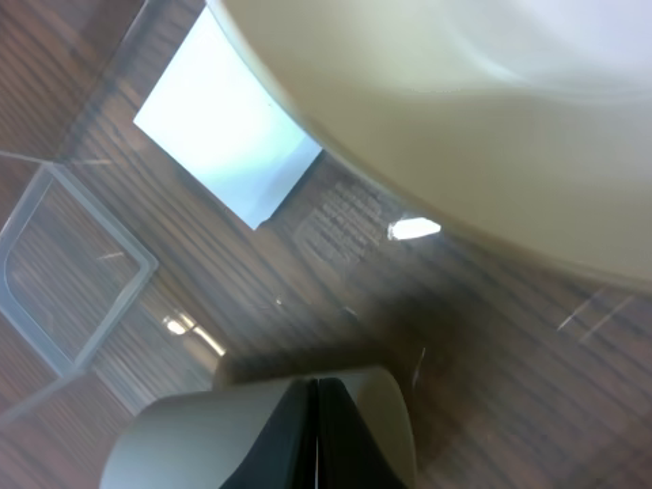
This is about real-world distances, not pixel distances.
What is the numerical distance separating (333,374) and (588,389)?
0.087 m

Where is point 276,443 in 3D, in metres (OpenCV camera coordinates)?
(-0.007, 0.030, 0.065)

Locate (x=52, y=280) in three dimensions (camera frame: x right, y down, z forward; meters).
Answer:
(-0.131, 0.017, 0.204)

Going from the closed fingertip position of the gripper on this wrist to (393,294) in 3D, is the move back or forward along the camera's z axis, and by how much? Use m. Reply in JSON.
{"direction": "forward", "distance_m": 0.068}

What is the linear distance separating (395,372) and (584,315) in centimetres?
6.7

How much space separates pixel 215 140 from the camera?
17.1 centimetres

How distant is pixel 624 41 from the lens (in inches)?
4.77

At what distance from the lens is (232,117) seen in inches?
6.62

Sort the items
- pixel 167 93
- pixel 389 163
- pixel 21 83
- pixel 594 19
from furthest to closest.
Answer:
pixel 21 83
pixel 167 93
pixel 594 19
pixel 389 163

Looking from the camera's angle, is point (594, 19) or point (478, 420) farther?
point (478, 420)

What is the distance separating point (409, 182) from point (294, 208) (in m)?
0.107

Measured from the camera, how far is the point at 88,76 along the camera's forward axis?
0.616ft

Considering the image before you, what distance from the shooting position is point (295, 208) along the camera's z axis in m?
0.169

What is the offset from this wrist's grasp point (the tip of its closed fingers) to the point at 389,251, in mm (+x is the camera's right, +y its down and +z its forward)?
(26, -32, 66)

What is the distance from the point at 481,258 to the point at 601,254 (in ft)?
0.307

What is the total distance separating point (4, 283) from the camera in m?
0.213

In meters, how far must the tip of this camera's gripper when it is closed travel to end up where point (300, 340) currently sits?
0.080

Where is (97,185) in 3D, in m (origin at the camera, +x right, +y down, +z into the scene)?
(-0.102, -0.026, 0.192)

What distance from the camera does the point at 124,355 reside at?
198mm

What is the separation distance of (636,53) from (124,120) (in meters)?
0.182

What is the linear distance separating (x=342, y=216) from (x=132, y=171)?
95 millimetres

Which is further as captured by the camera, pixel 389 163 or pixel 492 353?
pixel 492 353

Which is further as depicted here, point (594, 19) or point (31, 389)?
point (31, 389)

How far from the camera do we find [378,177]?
0.062 metres

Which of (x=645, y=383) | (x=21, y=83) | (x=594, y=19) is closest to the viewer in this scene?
(x=594, y=19)

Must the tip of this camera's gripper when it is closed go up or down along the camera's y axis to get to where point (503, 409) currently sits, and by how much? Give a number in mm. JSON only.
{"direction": "down", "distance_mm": 24}

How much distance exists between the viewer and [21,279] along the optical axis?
20.9cm
